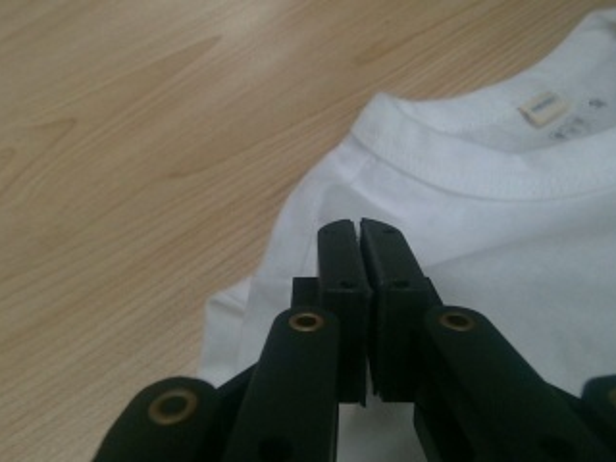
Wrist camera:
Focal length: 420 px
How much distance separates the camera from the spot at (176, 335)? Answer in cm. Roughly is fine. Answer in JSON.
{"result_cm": 13}
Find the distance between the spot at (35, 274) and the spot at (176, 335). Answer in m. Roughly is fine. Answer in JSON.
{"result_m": 0.05}
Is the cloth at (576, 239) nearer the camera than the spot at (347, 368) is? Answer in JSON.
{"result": false}
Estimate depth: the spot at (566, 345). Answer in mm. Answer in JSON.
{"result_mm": 103}
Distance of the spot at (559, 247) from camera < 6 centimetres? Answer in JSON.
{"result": false}
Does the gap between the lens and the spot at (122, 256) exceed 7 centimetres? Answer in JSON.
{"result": true}
